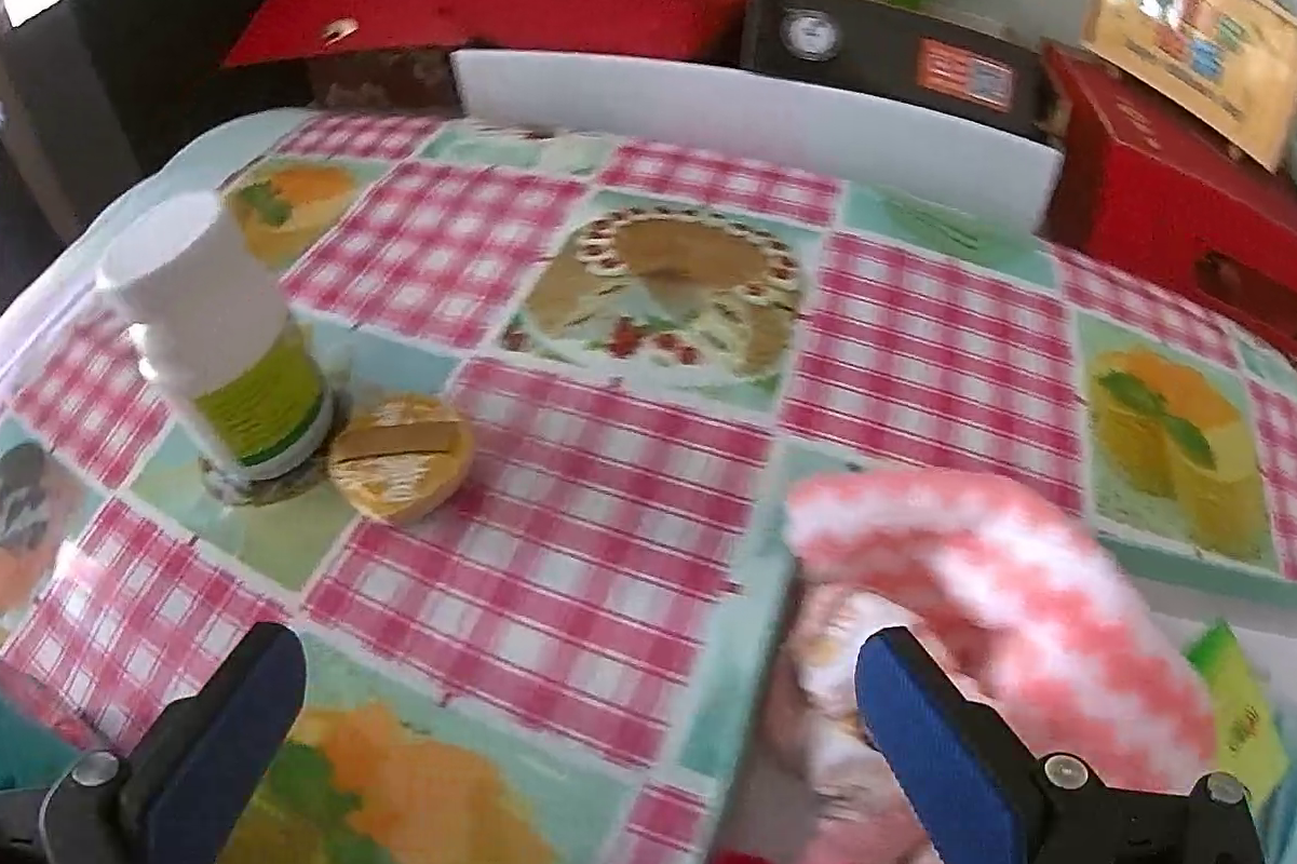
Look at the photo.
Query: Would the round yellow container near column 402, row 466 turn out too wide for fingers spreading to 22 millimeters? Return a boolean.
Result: true
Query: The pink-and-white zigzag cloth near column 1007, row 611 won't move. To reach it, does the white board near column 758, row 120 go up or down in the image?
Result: down
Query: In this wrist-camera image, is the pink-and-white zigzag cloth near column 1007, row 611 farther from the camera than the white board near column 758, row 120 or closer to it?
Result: closer
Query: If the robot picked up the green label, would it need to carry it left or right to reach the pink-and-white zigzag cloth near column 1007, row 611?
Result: right
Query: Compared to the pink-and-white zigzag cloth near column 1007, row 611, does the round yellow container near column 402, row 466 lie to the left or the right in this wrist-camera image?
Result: left
